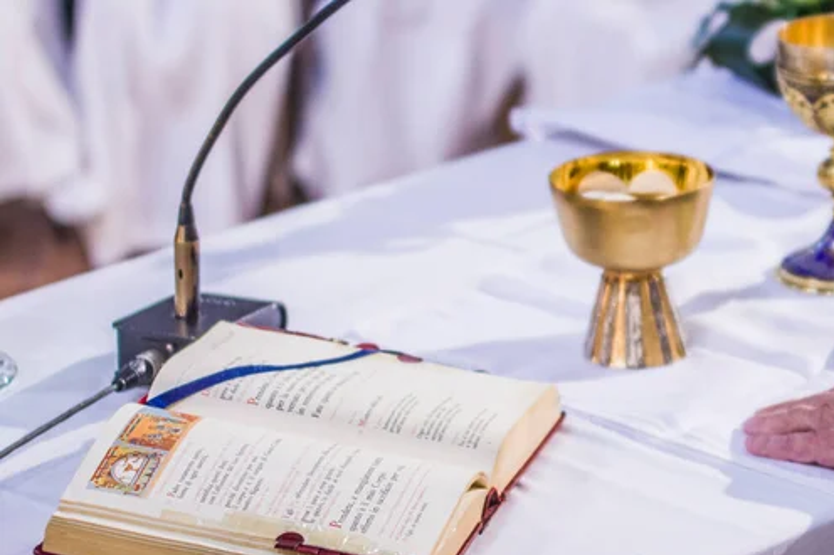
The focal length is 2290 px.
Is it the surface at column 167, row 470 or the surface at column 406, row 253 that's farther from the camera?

the surface at column 406, row 253

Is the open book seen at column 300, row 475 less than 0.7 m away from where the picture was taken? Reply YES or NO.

NO

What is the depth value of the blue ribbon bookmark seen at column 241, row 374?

1.50 m

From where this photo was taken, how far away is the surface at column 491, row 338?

1.71 m

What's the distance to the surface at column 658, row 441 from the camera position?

1.51 m

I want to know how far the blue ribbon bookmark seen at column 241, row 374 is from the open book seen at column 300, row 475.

0.16 m

